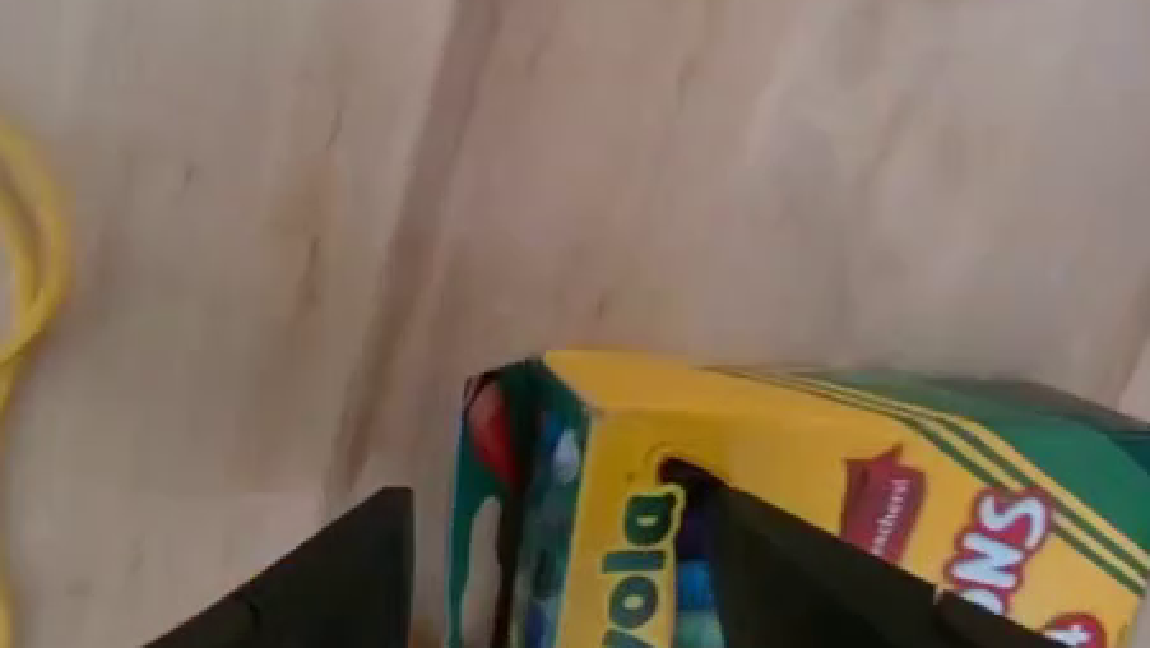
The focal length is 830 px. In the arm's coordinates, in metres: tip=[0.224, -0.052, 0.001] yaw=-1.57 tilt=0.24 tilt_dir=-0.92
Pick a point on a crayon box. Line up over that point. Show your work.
Crayon box: pixel (1003, 486)
Spot straight below the gripper: (567, 531)
Gap right in the picture ≈ 0.060 m
Gap up in the picture ≈ 0.004 m
Picture right, in the arm's axes = (cos(yaw), sin(yaw)) = (cos(-1.57), sin(-1.57)) = (0.001, -1.000)
Picture up, in the arm's axes = (-sin(yaw), cos(yaw)) = (1.000, 0.001)
Move = gap right × picture right + gap up × picture up = 0.060 × (0.001, -1.000) + 0.004 × (1.000, 0.001) = (0.004, -0.060) m
Target = tip + move = (0.224, -0.052) + (0.004, -0.060) = (0.228, -0.112) m
Length of the move = √(0.004² + (-0.060)²) = 0.060 m
Lined up before the move (within 0.02 m)? 0.060 ≥ 0.02, so no
